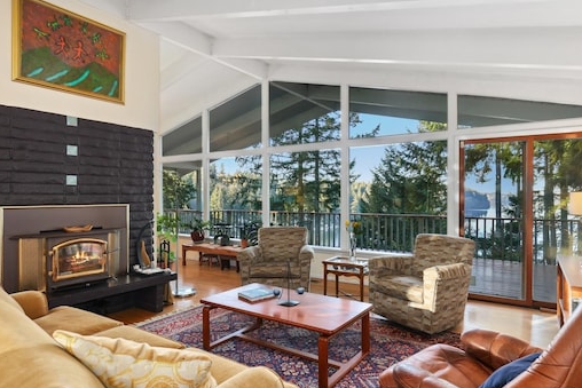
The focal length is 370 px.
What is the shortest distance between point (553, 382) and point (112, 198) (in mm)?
4282

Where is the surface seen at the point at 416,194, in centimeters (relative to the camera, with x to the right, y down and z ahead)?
(172, 0, 497)

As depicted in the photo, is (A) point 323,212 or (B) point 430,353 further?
(A) point 323,212

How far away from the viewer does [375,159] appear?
528 cm

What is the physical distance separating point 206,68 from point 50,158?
10.8 ft

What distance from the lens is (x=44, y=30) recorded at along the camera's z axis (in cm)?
364

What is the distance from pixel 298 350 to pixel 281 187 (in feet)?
11.8

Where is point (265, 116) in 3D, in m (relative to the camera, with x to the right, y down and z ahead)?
(-0.43, -1.33, 6.30)

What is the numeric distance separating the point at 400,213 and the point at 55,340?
4494 mm

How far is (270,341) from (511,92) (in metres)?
3.79

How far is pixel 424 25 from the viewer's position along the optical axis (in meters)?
3.63

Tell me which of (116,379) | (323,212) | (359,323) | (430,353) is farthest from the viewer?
(323,212)

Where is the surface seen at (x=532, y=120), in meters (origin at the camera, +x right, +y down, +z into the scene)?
(2.76, -0.84, 4.08)

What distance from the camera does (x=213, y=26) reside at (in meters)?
4.68

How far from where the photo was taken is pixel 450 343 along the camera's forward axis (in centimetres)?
313

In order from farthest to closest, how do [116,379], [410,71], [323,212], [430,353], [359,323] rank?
[323,212] → [410,71] → [359,323] → [430,353] → [116,379]

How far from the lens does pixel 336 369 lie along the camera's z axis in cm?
272

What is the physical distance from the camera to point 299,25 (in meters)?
4.16

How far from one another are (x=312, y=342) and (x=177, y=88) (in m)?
5.41

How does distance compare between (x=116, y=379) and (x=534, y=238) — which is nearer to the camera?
(x=116, y=379)

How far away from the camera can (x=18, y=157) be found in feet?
11.6

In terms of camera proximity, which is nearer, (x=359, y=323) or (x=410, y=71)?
(x=359, y=323)

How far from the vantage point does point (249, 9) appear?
3377 millimetres
